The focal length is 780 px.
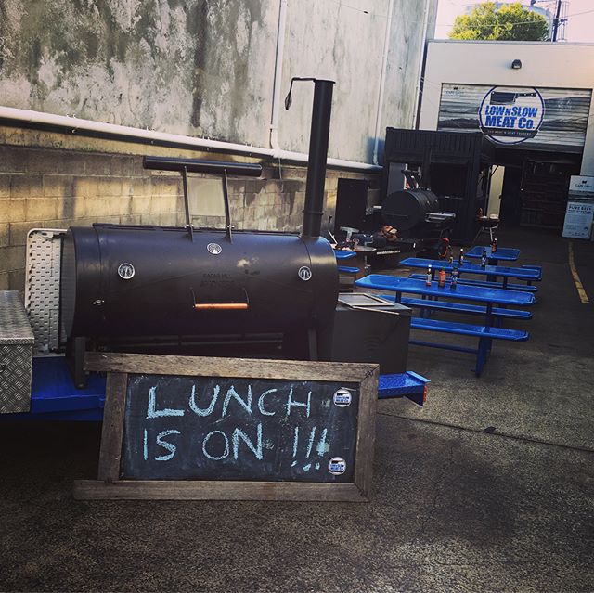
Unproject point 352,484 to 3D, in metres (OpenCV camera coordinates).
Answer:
(0.30, 1.02, 4.22)

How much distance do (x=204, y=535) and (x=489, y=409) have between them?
3.25 meters

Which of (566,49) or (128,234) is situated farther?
(566,49)

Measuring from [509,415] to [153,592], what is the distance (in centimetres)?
375

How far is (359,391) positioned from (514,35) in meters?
58.0

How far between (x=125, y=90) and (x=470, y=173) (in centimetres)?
1219

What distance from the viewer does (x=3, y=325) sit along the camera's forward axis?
421 centimetres

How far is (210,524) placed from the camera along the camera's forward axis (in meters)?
3.90

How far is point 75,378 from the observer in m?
4.38

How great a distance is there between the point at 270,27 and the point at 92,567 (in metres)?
9.98

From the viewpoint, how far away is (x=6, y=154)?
20.7 feet

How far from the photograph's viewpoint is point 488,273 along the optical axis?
1050cm

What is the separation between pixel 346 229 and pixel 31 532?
11340mm

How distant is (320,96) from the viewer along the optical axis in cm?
554

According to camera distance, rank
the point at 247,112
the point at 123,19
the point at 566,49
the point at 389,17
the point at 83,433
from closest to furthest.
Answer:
the point at 83,433 < the point at 123,19 < the point at 247,112 < the point at 389,17 < the point at 566,49

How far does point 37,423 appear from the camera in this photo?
5164 mm

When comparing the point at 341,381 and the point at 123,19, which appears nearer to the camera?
the point at 341,381

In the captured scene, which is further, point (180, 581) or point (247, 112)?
point (247, 112)

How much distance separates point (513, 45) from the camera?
2506 cm

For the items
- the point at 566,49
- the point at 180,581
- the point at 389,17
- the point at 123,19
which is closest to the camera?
the point at 180,581

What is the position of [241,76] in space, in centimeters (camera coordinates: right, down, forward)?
(-79, -314, 1108)

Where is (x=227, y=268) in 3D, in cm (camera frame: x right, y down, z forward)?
(-42, -17, 473)

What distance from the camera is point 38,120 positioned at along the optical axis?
21.8 feet
